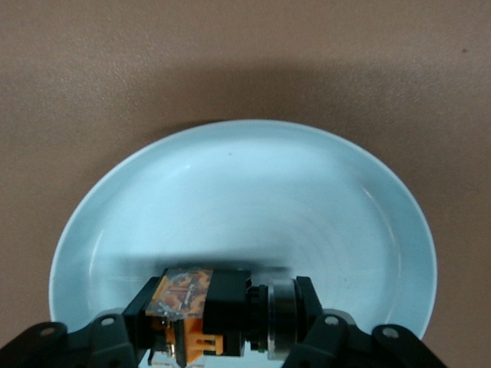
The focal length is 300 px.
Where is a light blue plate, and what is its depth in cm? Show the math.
Location: (256, 195)
Edges: (67, 224), (428, 229)
Apparent size = √((428 - 67)² + (229 - 224)²) = 361 px
Actual size ≈ 16.1 cm
Distance = focal length · actual size / apparent size = 300 · 16.1 / 361 = 13.4 cm
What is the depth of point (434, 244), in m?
0.167
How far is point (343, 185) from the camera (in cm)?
14.1
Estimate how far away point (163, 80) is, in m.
0.130
